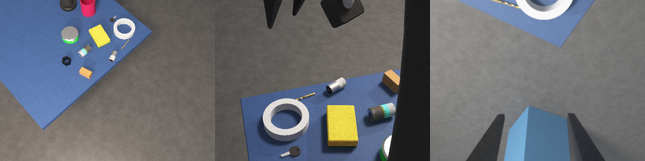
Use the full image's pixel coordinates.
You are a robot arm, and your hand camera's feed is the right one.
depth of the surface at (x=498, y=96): 1.7 metres
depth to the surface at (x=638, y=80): 1.5 metres
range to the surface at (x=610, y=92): 1.6 metres
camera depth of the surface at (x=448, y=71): 1.5 metres
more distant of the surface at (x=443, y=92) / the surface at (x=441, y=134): the surface at (x=441, y=134)
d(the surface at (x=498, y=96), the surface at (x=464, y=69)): 0.4 metres
